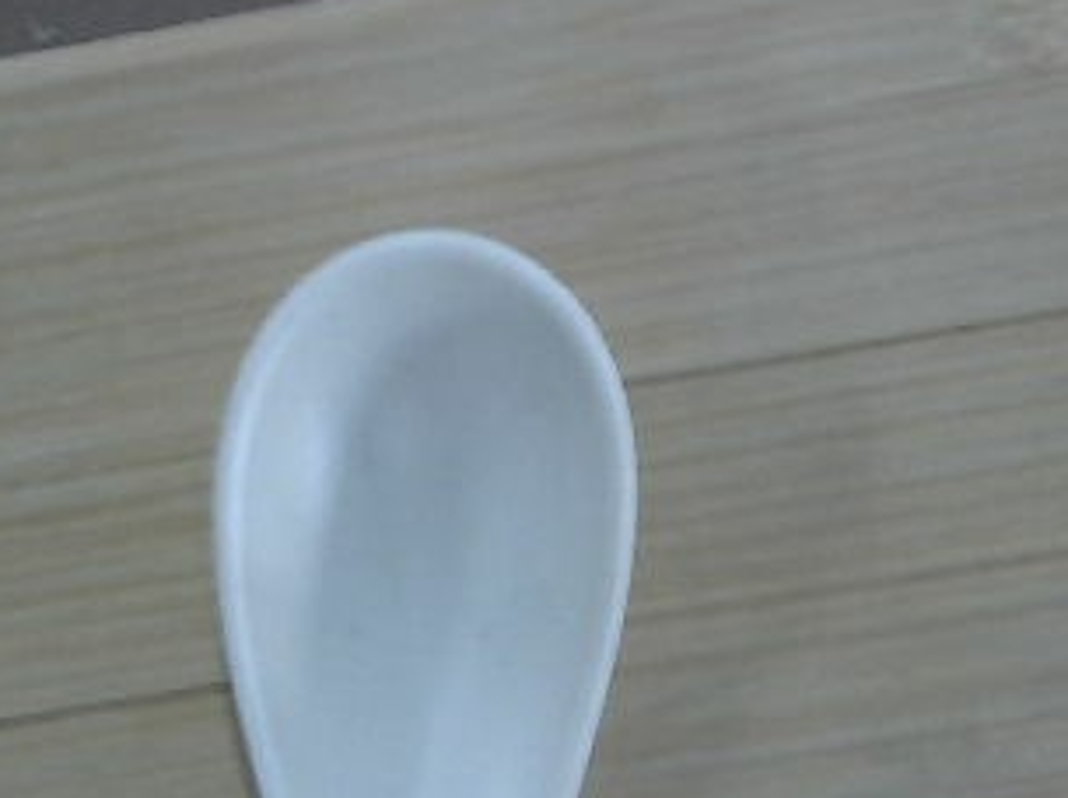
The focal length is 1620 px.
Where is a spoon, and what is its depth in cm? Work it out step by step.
Pixel: (428, 446)
Edges: (236, 698), (600, 698)
Apparent size = 600 − 236 = 364 px
True size ≈ 3.5 cm
Distance = focal length × true size ÷ apparent size = 1620 × 3.5 ÷ 364 = 15.6 cm
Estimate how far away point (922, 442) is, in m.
0.153
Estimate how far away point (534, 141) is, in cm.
15.4
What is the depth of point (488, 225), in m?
0.154
